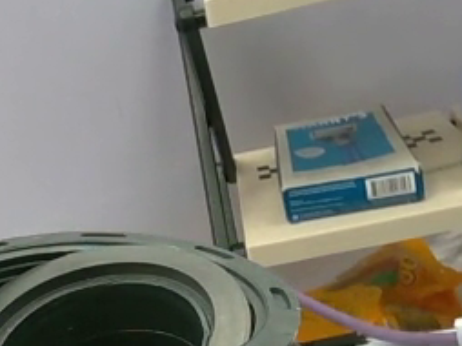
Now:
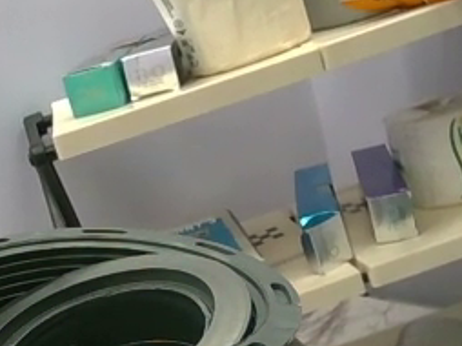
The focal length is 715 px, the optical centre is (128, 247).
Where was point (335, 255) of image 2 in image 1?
out of view
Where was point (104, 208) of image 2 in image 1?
[248, 88]
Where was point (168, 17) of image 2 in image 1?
out of view
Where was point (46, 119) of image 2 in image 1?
out of view
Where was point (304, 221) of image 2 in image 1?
out of view
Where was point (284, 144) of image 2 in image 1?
[454, 38]
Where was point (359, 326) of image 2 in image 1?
out of view
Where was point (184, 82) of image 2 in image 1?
out of view
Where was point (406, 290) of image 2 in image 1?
out of view
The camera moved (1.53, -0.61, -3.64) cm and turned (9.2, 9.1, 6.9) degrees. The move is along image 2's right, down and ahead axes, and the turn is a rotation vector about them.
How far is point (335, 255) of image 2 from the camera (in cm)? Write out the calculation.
Same point in image 1: out of view, so can't triangulate
Estimated depth ≈ 66.4 cm
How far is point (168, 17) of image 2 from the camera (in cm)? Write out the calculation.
Same point in image 1: out of view, so can't triangulate
Estimated depth ≈ 64.8 cm
